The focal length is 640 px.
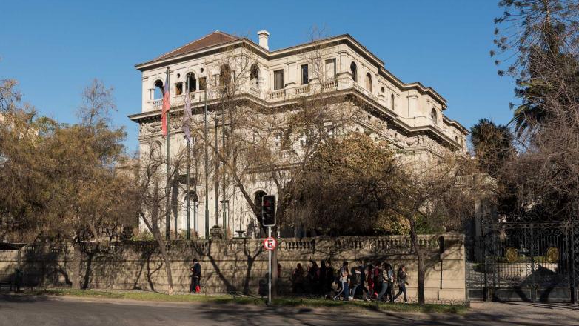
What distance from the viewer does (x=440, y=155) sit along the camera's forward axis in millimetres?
28862

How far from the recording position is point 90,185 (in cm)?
2842

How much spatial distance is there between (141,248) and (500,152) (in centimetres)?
1876

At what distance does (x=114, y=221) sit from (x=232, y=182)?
319 inches

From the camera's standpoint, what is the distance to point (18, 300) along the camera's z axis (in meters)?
26.4

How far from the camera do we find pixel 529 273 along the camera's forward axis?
93.8 feet

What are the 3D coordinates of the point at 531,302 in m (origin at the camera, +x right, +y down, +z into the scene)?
(9.03, 5.22, 23.96)

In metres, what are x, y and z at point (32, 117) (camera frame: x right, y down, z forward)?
(-11.52, -2.04, 28.37)

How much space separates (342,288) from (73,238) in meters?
14.0

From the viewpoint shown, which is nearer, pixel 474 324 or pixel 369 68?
pixel 474 324

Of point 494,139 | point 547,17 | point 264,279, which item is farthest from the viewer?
point 494,139

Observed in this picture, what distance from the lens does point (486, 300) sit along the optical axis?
2486cm

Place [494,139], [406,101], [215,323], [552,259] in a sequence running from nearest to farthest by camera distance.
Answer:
[215,323], [552,259], [494,139], [406,101]

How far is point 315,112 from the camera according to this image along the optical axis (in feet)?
81.2

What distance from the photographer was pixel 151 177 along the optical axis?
31193mm

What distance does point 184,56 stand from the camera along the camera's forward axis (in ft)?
182

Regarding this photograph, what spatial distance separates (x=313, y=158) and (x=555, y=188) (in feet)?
36.8

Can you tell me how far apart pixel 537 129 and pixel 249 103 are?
11708 millimetres

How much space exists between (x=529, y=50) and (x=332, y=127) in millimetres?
7611

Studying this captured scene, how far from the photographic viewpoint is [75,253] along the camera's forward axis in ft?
103

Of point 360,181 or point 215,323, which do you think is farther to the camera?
point 360,181

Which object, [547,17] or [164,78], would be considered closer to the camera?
[547,17]

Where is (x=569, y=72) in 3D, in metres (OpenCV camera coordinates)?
(8.78, -2.84, 20.13)
